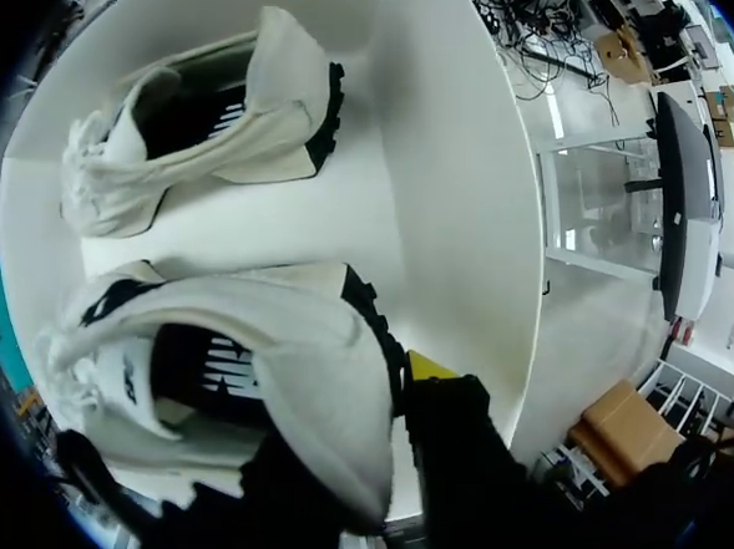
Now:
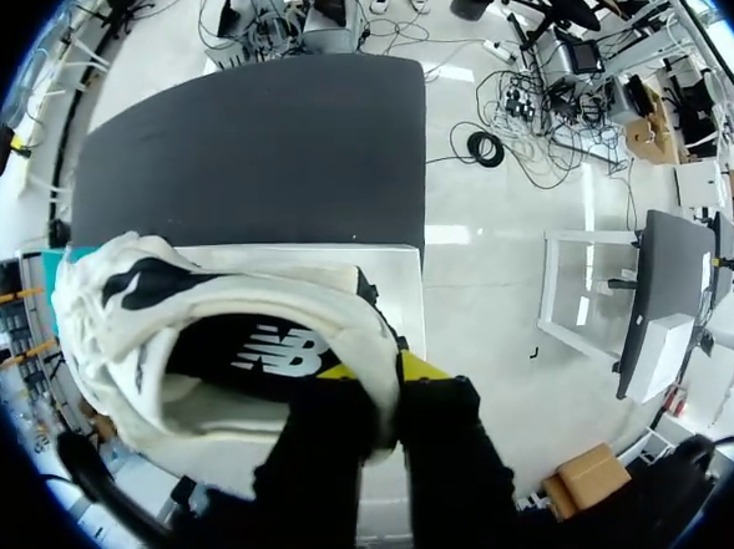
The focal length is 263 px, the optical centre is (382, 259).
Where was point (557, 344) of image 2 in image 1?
[569, 274]
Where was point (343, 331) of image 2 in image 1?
moved
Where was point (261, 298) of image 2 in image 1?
moved
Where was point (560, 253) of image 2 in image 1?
[556, 167]
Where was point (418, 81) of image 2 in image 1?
out of view
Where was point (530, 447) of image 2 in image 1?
[553, 396]
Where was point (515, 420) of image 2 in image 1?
[535, 368]
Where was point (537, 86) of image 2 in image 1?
[497, 1]
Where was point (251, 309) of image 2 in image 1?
moved
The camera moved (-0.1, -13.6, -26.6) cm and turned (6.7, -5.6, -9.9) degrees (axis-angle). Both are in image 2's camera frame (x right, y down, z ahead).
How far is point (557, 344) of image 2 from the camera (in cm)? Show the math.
Same point in image 1: (569, 274)
Lens distortion: too large to triangulate
Depth by eye ~ 134.3 cm
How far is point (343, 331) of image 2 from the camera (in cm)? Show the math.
Same point in image 1: it moved, so can't triangulate
Depth by eye ~ 9.4 cm
